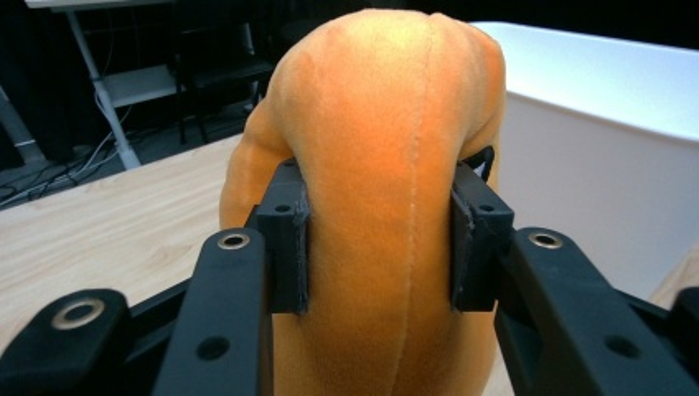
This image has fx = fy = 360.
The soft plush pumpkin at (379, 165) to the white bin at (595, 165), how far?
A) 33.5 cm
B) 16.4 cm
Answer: B
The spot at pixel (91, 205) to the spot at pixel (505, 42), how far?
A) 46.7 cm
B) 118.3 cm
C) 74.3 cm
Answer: A
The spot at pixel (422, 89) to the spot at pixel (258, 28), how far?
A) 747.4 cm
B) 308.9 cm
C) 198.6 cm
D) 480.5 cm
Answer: C
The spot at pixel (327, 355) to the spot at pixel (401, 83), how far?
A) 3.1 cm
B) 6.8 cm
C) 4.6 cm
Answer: B
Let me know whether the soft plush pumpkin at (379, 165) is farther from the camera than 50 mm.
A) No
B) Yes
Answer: B
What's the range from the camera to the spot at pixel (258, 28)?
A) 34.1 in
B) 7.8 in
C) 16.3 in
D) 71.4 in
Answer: D
